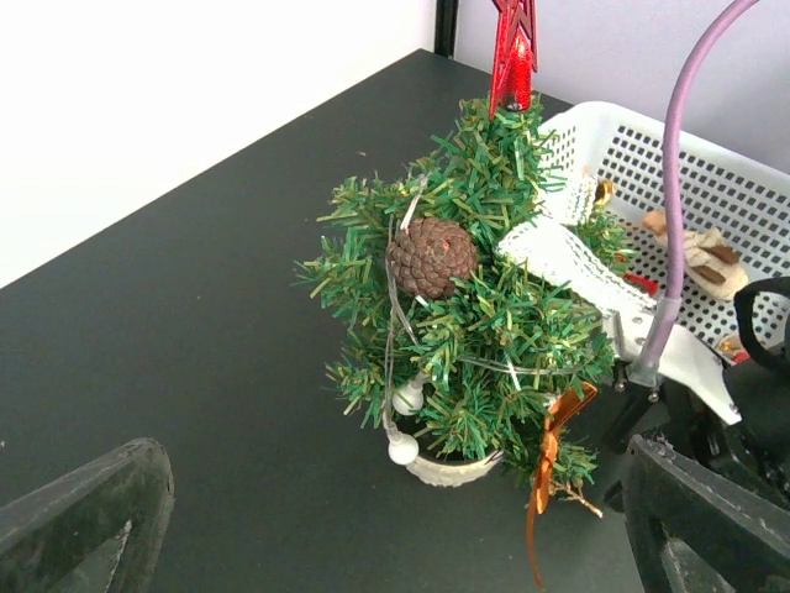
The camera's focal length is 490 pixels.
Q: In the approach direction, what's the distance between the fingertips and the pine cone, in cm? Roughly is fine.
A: ~12 cm
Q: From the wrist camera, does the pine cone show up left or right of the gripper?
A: right
